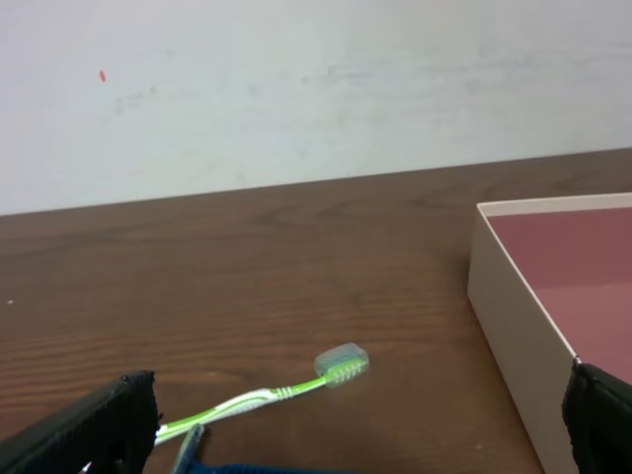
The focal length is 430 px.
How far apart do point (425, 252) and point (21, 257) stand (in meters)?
0.46

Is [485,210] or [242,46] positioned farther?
[242,46]

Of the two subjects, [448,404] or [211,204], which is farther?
[211,204]

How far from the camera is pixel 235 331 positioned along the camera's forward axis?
1.221 feet

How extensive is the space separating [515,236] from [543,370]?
5.86 inches

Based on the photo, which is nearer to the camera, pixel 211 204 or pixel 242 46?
pixel 242 46

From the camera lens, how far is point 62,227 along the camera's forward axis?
0.57 meters

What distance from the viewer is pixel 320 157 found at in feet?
2.00

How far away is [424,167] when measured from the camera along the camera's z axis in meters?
0.63

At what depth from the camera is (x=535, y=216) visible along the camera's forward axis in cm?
33.3

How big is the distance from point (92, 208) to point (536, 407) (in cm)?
59.0

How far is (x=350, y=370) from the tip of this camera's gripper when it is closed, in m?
0.23

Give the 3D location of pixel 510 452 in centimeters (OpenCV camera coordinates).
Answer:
(11.9, 13.2, 25.0)

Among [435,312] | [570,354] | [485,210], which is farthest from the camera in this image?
[435,312]

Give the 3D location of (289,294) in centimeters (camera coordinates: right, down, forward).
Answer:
(-2.4, 5.4, 40.8)

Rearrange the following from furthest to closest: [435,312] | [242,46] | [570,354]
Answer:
[242,46]
[435,312]
[570,354]

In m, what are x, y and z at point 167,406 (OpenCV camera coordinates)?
(-0.104, 0.120, 0.312)

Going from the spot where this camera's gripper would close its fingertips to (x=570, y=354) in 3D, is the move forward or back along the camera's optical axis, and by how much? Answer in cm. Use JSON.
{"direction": "forward", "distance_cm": 9.4}

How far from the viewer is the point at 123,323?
0.40m

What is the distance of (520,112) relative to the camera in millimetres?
596

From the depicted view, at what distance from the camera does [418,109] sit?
585mm

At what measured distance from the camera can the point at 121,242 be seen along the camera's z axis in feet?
1.72

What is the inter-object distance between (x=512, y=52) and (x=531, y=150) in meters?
0.15

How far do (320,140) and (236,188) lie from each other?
0.460ft

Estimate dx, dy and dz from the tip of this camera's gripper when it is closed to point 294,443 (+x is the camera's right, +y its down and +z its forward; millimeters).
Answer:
(-21, 98, 180)

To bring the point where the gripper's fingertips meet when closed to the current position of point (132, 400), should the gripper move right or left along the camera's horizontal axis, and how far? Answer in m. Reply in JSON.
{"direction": "left", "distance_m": 0.044}

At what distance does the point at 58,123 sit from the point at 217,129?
19.5 centimetres
